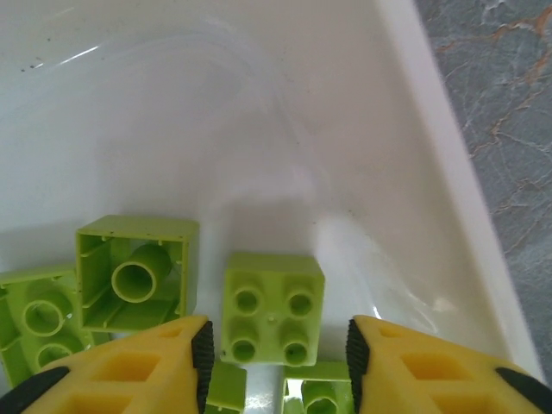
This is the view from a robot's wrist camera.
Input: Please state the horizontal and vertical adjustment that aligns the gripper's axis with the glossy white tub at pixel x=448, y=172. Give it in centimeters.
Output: It's 6.3 centimeters right and 2.9 centimeters up.
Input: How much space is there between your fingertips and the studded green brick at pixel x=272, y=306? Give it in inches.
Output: 0.5 inches from the fingertips.
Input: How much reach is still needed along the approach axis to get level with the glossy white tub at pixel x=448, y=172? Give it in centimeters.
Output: About 4.9 centimeters, forward only.
